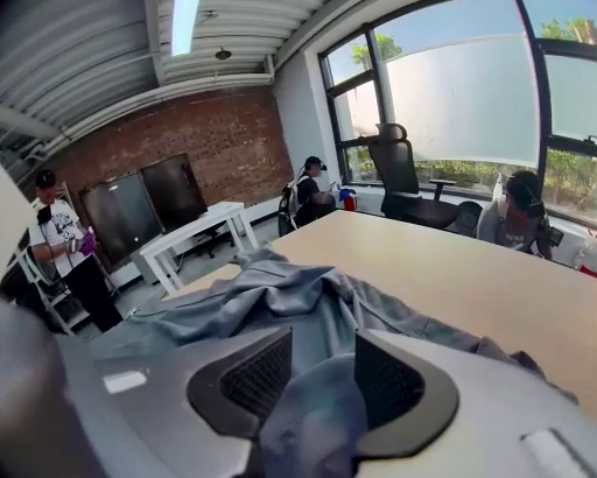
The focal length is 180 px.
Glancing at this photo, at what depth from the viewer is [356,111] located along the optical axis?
2019 mm

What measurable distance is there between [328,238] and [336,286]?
0.25m

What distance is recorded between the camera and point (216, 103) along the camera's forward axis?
7.996ft

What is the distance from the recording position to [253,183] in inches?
124.33

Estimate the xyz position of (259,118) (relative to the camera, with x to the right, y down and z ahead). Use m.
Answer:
(-0.757, -2.161, 2.840)

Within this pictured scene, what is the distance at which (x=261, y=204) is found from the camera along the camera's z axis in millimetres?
3319

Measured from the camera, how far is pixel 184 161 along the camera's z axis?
1.10 meters

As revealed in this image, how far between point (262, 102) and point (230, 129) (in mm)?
807

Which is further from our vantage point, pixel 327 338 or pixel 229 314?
pixel 229 314

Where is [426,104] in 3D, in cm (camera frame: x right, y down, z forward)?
(126.8, -144.3, 127.4)

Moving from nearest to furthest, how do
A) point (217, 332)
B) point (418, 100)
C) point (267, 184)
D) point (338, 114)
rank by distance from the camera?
point (217, 332), point (418, 100), point (338, 114), point (267, 184)

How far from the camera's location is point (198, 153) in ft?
8.45

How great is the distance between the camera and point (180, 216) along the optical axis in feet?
3.82

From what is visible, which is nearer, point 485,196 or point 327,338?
point 327,338

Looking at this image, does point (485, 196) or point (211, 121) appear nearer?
point (485, 196)

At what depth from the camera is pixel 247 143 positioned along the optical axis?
289.7 centimetres

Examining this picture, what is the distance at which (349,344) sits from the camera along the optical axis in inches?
7.00

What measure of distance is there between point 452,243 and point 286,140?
11.439 ft

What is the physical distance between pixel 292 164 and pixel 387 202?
8.343 ft

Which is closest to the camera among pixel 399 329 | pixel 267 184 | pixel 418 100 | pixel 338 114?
pixel 399 329

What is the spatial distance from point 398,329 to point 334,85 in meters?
3.04

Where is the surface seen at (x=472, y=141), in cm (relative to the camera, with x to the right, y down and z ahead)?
(162.0, -97.4, 106.2)

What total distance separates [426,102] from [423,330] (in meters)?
2.22
